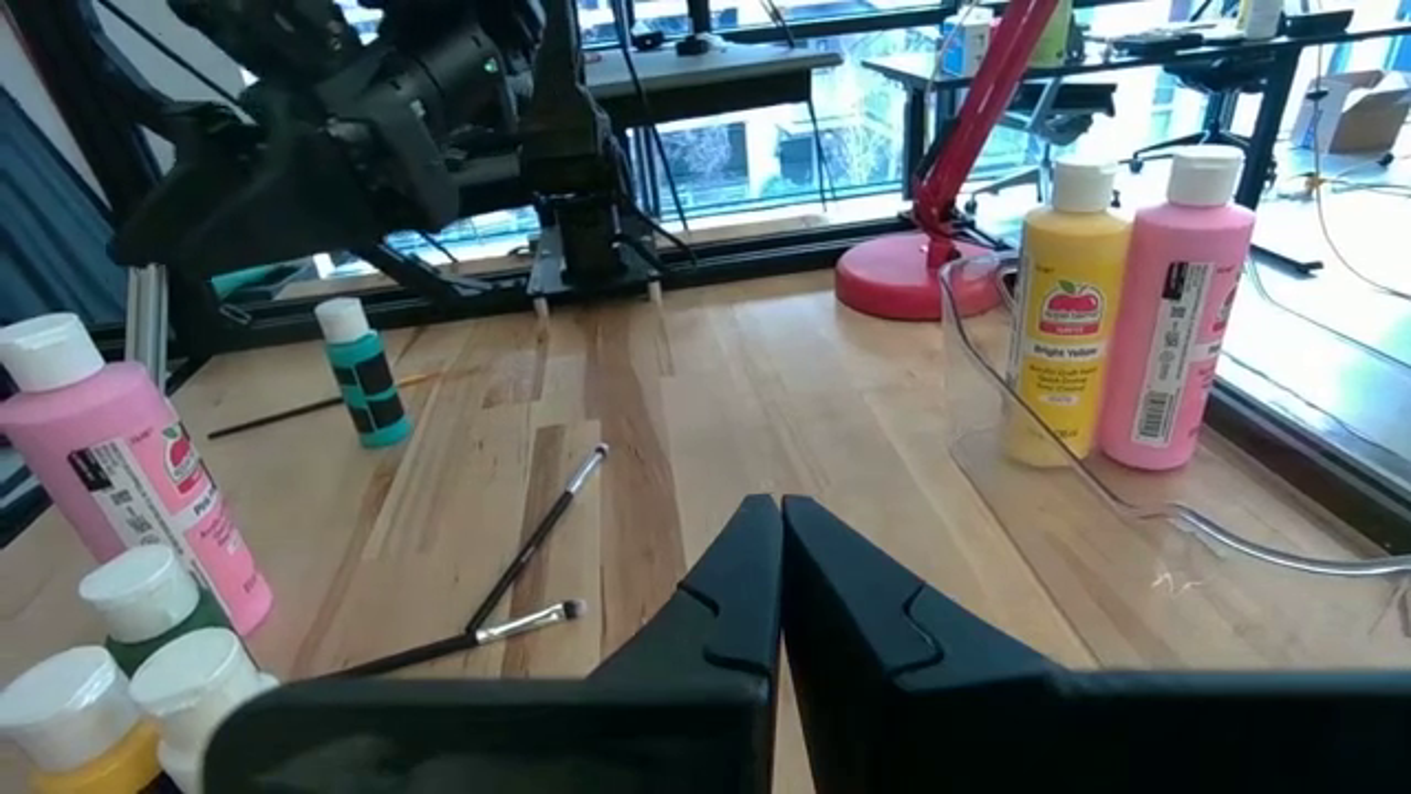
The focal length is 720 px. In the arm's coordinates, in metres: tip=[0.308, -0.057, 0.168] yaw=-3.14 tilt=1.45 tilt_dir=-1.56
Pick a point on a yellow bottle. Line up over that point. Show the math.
Yellow bottle: pixel (1065, 309)
Spot straight below the gripper: below the image
Gap right in the image ≈ 0.153 m
Gap up in the image ≈ 0.246 m
Image right, in the arm's axes = (cos(yaw), sin(yaw)) = (cos(-3.14), sin(-3.14)) = (-1.000, -0.002)
Image up, in the arm's axes = (-sin(yaw), cos(yaw)) = (0.002, -1.000)
Move = gap right * image right + gap up * image up = 0.153 * (-1.000, -0.002) + 0.246 * (0.002, -1.000) = (-0.153, -0.246) m
Goal = tip + move = (0.308, -0.057) + (-0.153, -0.246) = (0.155, -0.303) m
Distance to move = sqrt((-0.153)^2 + (-0.246)^2) = 0.290 m
Lined up before the move (within 0.02 m)? 0.290 >= 0.02, so no
